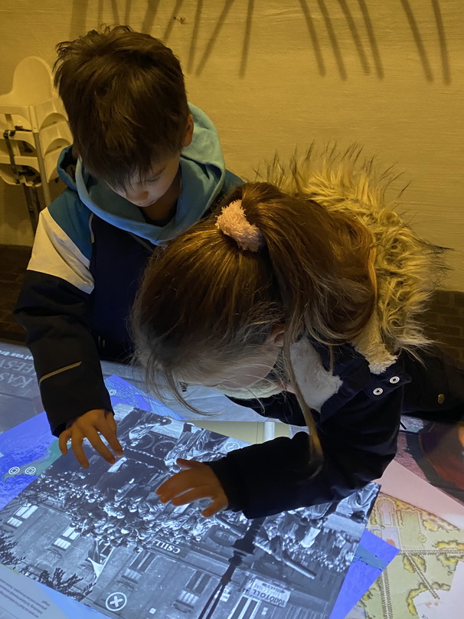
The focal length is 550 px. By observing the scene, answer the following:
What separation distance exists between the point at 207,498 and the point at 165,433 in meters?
0.20

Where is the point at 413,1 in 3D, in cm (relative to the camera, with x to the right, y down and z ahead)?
(51, -87, 159)

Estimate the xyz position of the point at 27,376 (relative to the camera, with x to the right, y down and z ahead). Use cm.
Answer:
(-39, 13, 105)

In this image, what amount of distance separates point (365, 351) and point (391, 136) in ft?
4.54

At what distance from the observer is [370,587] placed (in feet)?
2.16

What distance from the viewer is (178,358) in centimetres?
55

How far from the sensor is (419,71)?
65.8 inches

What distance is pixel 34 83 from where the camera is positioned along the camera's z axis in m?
1.96

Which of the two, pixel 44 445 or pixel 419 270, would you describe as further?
pixel 44 445

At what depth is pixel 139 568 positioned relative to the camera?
2.29 ft

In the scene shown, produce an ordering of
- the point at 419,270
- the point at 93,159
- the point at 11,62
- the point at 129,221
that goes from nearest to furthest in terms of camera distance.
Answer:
the point at 419,270 → the point at 93,159 → the point at 129,221 → the point at 11,62

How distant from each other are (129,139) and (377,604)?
25.0 inches

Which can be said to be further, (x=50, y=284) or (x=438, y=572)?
(x=50, y=284)

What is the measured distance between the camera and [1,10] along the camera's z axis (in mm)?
1927

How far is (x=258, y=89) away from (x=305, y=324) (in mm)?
1467

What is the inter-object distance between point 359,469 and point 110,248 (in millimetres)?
518

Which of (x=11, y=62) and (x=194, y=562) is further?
(x=11, y=62)

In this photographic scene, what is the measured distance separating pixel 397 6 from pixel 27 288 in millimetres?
1353

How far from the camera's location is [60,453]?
875 mm

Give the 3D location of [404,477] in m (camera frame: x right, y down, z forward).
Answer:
(0.25, 0.24, 0.80)

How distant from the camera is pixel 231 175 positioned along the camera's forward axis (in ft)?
3.25

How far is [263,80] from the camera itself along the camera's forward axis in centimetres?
180

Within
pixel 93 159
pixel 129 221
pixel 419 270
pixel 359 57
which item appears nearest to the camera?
pixel 419 270
